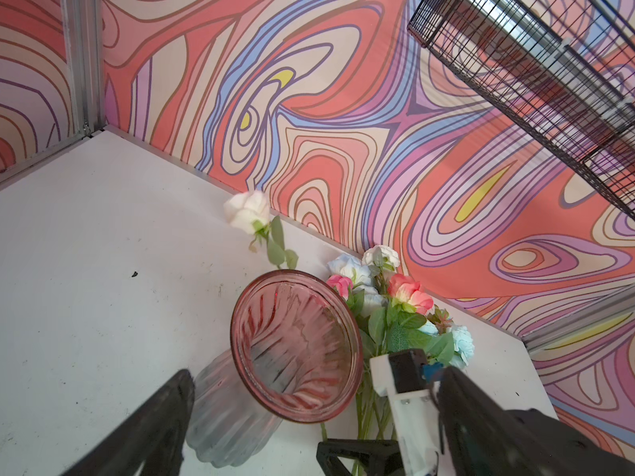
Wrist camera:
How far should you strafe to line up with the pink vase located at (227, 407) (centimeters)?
Close to 7.3 cm to the left.
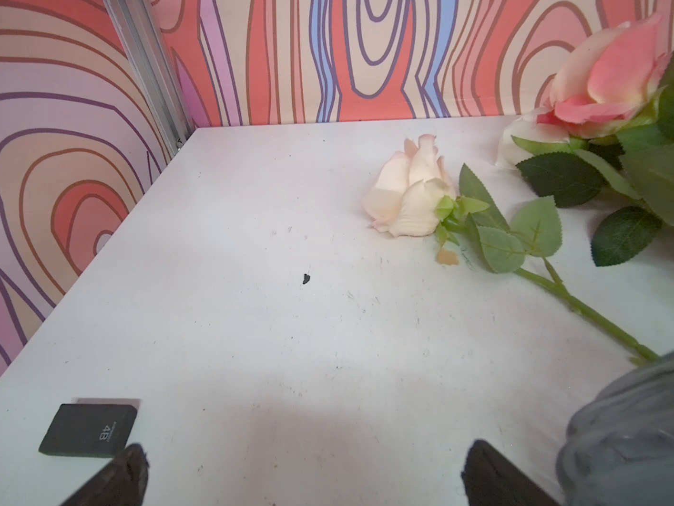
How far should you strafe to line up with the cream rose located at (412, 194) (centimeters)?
Close to 7.3 cm to the right.
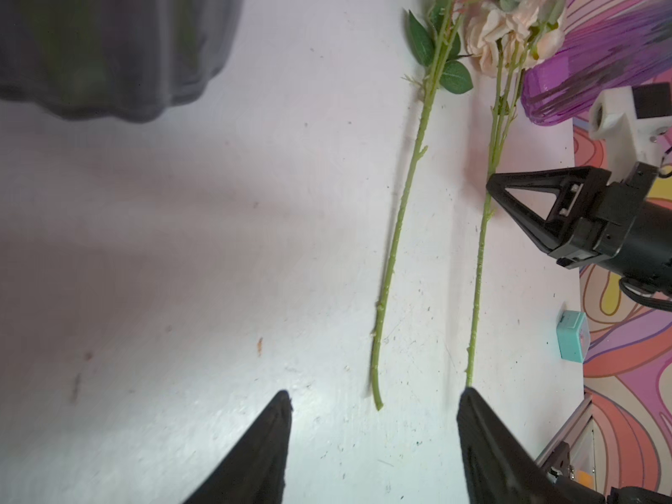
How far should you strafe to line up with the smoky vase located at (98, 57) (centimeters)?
Close to 7.3 cm to the left.
